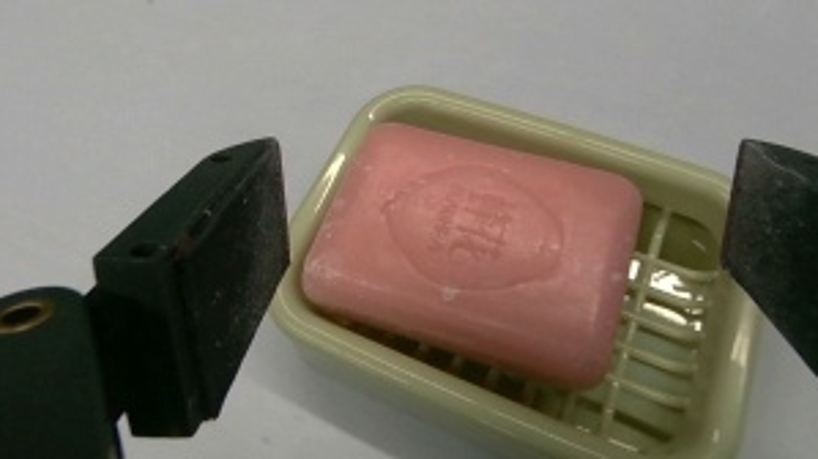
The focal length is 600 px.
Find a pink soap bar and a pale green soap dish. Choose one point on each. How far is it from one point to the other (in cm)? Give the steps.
Pink soap bar: pixel (471, 252), depth ≈ 14.2 cm
Pale green soap dish: pixel (652, 427), depth ≈ 14.4 cm
Gap across the image ≈ 6.2 cm
Depth gap = 14.4 − 14.2 = 0.2 cm
Straight-line distance = √(gap across the image² + depth gap²) = √(6.2² + 0.2²) = 6.2 cm
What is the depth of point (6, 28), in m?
0.26
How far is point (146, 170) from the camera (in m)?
0.22
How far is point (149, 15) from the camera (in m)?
0.26
